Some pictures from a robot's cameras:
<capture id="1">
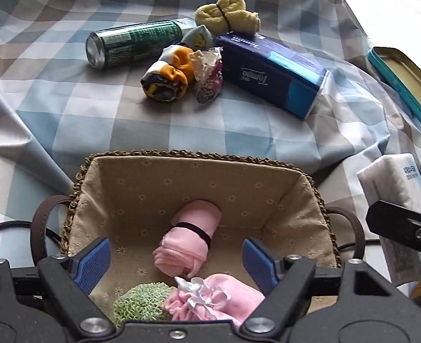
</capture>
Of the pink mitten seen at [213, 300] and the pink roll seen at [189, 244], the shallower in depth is the pink mitten.
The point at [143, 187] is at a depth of 27.1 centimetres.
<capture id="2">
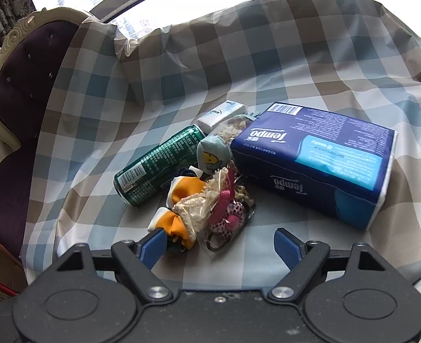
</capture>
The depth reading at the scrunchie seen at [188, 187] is 21.5 centimetres.
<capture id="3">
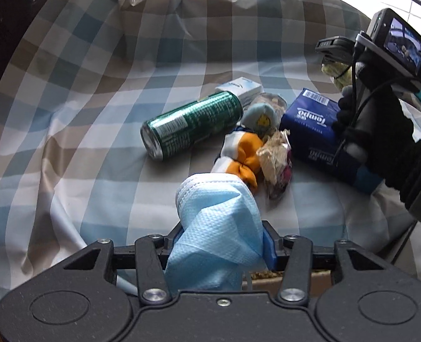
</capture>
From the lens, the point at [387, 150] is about 18.4 centimetres away.
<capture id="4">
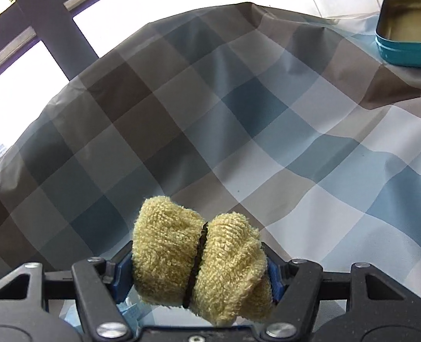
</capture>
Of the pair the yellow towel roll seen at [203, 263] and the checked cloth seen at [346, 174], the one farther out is the checked cloth.
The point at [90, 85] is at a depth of 34.1 centimetres.
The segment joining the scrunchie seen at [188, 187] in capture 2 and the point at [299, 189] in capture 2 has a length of 10.9 centimetres.
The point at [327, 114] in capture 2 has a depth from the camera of 19.7 centimetres.
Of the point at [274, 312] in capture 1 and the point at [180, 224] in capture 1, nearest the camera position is the point at [274, 312] in capture 1.
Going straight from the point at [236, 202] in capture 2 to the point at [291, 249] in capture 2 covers 11.0 centimetres.
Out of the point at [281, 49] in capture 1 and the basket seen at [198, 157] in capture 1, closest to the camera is the basket seen at [198, 157] in capture 1.
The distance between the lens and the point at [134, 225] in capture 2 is 27.3 centimetres.
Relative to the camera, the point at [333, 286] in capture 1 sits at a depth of 8.9 centimetres.
